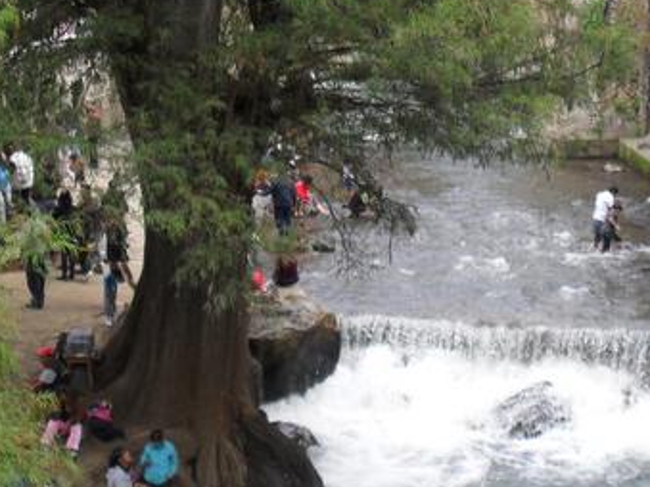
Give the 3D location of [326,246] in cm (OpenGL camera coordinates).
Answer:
(3, -4, -2098)

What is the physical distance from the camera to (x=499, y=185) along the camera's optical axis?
83.6 ft

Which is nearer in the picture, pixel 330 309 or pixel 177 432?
pixel 177 432

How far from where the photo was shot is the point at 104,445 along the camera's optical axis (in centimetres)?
1327

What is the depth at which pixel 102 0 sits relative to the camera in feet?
40.8

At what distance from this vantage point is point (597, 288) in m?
18.8

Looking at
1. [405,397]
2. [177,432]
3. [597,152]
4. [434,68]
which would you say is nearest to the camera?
[434,68]

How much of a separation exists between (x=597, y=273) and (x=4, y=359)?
13139 millimetres

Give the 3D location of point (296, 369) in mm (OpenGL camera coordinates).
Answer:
(-292, -1313, -16577)

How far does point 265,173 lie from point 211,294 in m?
1.03

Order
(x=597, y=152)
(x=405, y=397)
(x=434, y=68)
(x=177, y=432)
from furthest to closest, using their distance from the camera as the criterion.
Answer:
(x=597, y=152) → (x=405, y=397) → (x=177, y=432) → (x=434, y=68)

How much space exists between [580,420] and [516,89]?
470cm

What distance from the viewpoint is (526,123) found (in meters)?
12.0

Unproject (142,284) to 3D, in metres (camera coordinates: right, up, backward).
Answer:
(-1.59, -0.35, -13.94)

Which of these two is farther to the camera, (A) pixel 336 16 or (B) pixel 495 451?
(B) pixel 495 451

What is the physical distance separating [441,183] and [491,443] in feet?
35.1

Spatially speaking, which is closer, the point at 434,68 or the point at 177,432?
the point at 434,68

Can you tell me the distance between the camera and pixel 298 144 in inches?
494

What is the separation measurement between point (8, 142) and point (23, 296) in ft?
20.9

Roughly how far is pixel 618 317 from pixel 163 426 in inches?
242

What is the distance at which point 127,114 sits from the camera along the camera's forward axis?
40.1ft

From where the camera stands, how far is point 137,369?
13.8 meters

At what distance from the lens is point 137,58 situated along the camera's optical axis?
12142 mm
